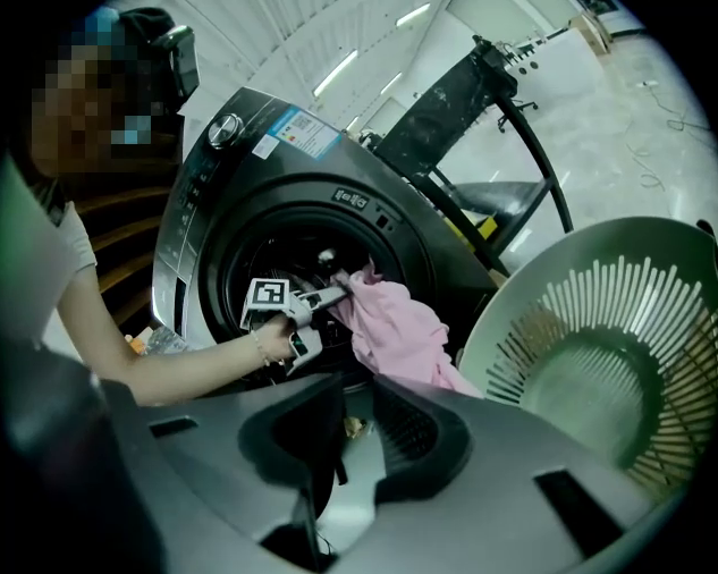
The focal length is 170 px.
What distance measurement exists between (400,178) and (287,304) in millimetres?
283

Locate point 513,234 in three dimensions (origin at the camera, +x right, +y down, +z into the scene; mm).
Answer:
(546, -190, 467)

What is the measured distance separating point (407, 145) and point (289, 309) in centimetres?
45.9

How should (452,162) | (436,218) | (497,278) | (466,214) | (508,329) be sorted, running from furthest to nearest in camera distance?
(452,162) → (466,214) → (497,278) → (436,218) → (508,329)

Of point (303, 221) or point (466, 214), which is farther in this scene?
point (466, 214)

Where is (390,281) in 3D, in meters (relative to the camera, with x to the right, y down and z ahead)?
(0.062, -0.010, 0.330)

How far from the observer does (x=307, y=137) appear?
0.707 feet

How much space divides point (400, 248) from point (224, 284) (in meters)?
0.349

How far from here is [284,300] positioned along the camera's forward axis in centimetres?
26.2

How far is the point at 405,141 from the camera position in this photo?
340 mm

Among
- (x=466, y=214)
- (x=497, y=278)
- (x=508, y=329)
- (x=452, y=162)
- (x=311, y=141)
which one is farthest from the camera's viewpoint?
(x=452, y=162)

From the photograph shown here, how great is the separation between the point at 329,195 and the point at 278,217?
0.306ft

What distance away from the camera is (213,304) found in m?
0.294

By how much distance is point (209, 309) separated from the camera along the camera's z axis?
293mm

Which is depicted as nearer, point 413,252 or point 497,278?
point 413,252

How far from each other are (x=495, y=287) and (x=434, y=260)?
0.702ft

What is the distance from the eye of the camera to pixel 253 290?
25.2 centimetres

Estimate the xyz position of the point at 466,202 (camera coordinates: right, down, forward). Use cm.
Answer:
(57.6, -45.7, 77.2)

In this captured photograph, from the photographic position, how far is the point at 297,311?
0.884 ft

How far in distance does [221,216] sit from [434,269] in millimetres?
405

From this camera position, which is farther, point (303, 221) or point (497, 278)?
point (497, 278)

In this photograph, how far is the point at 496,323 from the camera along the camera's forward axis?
0.186 m

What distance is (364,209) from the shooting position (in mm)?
273
